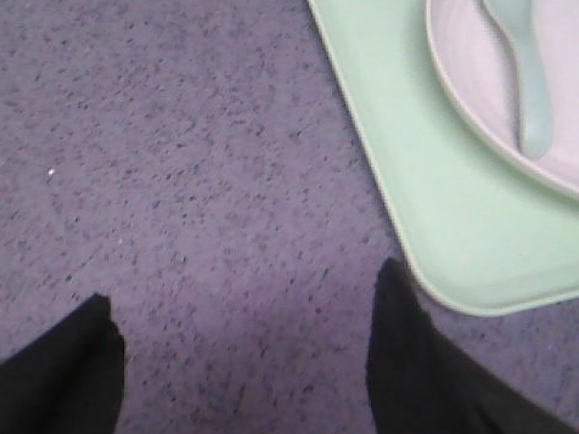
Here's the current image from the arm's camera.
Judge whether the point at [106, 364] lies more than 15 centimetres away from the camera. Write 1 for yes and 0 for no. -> 0
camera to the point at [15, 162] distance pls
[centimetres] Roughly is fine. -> 31 centimetres
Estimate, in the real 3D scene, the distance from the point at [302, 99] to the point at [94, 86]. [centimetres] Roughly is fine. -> 12 centimetres
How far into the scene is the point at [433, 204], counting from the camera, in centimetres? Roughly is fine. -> 32 centimetres
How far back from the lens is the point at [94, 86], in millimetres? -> 339 millimetres
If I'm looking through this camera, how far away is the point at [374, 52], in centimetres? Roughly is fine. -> 36 centimetres
